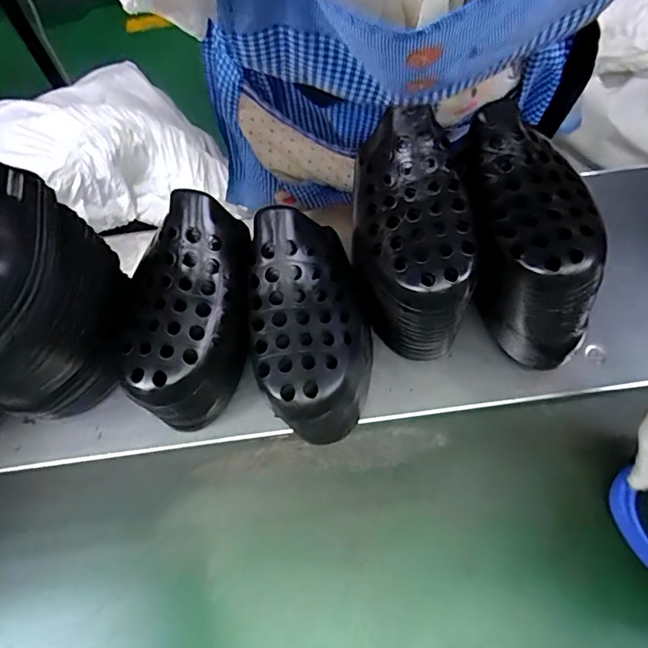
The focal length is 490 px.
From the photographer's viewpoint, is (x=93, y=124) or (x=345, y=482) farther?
(x=93, y=124)

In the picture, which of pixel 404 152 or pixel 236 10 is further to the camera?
pixel 404 152

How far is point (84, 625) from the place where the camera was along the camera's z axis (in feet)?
1.347

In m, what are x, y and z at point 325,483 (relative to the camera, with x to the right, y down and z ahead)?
(0.002, 0.144, 0.446)

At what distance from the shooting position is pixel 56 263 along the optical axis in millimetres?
319

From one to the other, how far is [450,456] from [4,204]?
1.342 feet

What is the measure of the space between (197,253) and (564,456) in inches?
15.31

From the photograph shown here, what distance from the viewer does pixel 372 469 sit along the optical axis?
17.90 inches

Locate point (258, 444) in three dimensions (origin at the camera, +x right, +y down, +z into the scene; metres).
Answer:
(-0.061, 0.113, 0.462)

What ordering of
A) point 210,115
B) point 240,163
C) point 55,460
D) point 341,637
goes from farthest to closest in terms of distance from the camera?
point 210,115 > point 240,163 > point 55,460 > point 341,637

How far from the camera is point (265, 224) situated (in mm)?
364

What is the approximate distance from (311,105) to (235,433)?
295 millimetres

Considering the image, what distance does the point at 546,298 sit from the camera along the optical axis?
0.352m

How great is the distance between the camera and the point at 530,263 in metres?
0.336

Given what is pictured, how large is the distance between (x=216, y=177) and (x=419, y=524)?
2.112 ft

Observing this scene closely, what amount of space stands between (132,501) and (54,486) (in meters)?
0.072

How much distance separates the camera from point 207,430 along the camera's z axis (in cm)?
44.9

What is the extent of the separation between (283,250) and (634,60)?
700 mm

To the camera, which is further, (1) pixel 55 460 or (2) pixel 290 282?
(1) pixel 55 460

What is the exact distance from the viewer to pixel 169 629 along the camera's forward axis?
40.3cm

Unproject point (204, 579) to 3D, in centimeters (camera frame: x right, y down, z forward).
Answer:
(-10.1, 21.5, 41.6)

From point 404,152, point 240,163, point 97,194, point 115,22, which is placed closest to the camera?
point 404,152

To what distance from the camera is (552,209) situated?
0.348 meters
